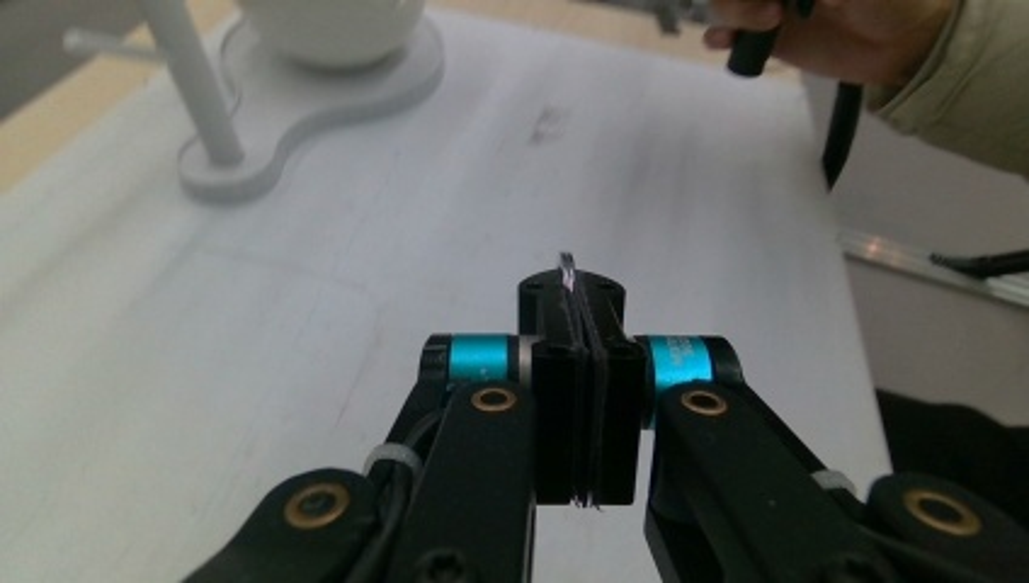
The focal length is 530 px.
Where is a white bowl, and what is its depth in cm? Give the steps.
Position in the image: (331, 32)
Endpoints: (260, 34), (408, 34)
Size in pixels = 408 - 260 = 148 px
Physical size ≈ 9.8 cm
Depth = focal length · physical size / size in pixels = 530 · 9.8 / 148 = 35.1 cm
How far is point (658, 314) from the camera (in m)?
0.30
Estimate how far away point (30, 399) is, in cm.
23.7
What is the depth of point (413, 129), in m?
0.38
